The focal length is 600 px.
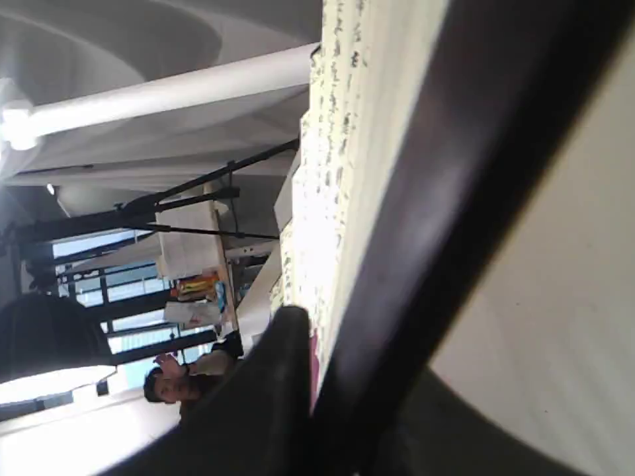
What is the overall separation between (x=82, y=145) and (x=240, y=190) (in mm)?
658

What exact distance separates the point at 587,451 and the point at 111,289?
4.787 meters

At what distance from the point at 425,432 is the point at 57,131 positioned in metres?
0.428

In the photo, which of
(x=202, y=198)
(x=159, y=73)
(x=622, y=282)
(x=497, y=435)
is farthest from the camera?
(x=202, y=198)

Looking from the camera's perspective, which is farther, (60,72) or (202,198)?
(202,198)

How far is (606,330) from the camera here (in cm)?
33.5

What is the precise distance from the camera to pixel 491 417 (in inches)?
19.10

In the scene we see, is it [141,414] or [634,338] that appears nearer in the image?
[634,338]

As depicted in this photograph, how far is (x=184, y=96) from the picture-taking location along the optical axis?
1.621ft

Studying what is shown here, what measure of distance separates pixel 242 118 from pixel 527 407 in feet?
7.331

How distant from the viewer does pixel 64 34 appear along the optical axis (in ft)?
5.856

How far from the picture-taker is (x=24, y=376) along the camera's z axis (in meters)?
3.148

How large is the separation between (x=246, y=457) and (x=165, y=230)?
2.518m

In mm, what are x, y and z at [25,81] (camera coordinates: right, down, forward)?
(-923, -496, 1911)

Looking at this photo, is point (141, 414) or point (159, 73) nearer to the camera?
point (159, 73)

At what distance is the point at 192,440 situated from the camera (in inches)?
2.77

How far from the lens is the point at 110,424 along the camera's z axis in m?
3.648

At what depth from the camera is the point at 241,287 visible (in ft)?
8.863

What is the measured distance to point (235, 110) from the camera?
2.463m

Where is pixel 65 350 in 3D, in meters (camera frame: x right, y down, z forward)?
(-1.335, 0.595, 3.275)

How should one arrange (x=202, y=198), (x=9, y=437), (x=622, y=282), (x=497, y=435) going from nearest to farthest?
(x=497, y=435), (x=622, y=282), (x=202, y=198), (x=9, y=437)

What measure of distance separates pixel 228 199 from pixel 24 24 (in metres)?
1.056

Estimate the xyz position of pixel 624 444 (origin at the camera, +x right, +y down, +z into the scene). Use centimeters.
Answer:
(17.2, 11.5, 34.2)
